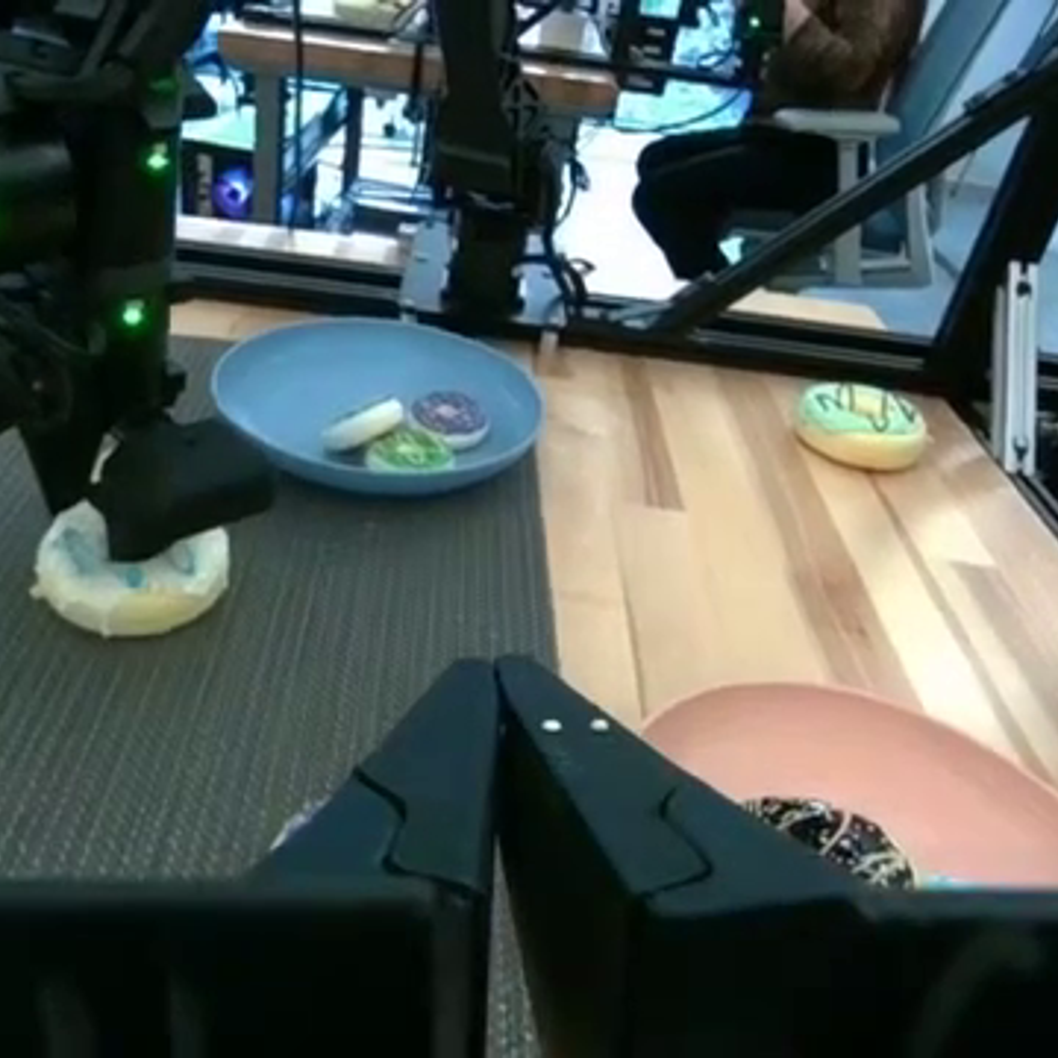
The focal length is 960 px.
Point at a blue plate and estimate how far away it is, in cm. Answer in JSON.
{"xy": [324, 365], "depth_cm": 64.4}
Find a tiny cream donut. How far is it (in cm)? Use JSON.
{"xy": [859, 424], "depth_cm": 63.3}
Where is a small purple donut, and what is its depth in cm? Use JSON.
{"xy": [448, 412], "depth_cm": 59.7}
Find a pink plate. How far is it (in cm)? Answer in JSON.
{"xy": [780, 739], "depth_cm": 39.1}
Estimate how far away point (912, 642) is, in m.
0.480
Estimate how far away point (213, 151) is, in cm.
275.1
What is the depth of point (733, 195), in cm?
249.7
